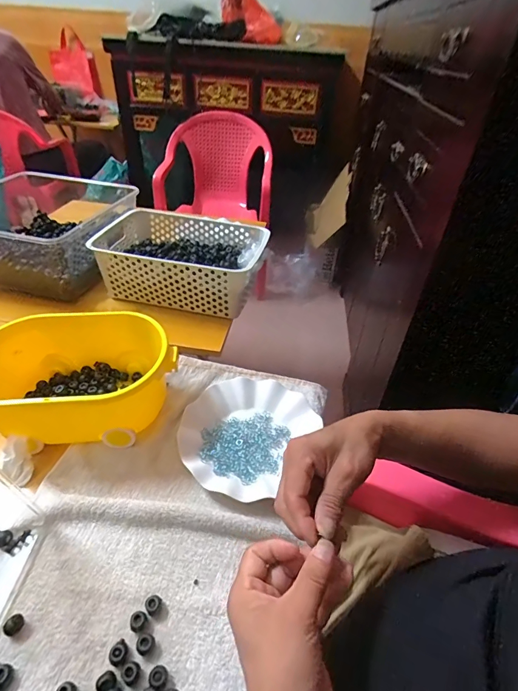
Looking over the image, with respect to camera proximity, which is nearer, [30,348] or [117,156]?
[30,348]

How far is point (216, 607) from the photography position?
0.35 metres

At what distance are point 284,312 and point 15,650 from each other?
1.29 meters

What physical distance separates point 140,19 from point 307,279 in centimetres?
127.4

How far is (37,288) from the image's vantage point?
71.5 cm

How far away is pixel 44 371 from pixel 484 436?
0.57 m

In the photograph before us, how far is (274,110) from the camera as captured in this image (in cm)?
159.8

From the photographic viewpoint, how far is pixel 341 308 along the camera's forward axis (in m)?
1.70

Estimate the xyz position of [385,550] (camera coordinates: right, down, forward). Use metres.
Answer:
(0.149, 0.242, 0.442)

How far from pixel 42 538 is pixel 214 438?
208mm

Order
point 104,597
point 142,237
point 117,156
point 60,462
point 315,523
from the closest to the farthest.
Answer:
1. point 315,523
2. point 104,597
3. point 60,462
4. point 142,237
5. point 117,156

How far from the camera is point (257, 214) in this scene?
169.6cm

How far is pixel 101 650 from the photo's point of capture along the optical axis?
1.067ft

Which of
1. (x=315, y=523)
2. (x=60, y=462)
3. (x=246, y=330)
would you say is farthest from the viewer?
(x=246, y=330)

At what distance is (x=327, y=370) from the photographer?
1.50 meters

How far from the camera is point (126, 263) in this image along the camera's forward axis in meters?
0.67

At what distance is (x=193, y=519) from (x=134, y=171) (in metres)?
2.00

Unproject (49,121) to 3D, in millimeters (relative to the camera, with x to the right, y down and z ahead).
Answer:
(-1172, -1254, 2096)

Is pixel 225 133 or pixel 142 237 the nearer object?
pixel 142 237

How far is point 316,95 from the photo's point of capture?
146.4 centimetres

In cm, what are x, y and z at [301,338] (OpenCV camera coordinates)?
(16.5, -2.7, 146.6)

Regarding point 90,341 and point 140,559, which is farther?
point 90,341

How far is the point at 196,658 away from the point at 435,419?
0.33 meters
